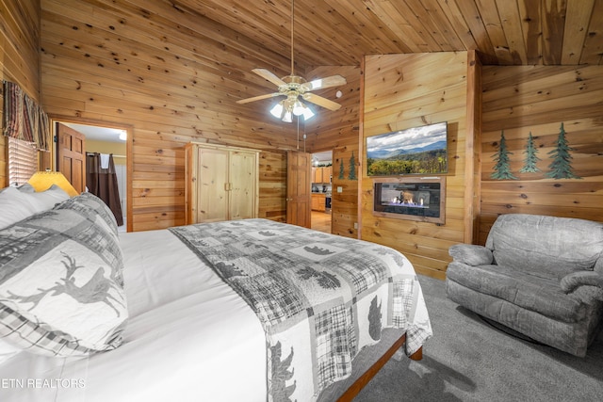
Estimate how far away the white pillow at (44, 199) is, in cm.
142.2
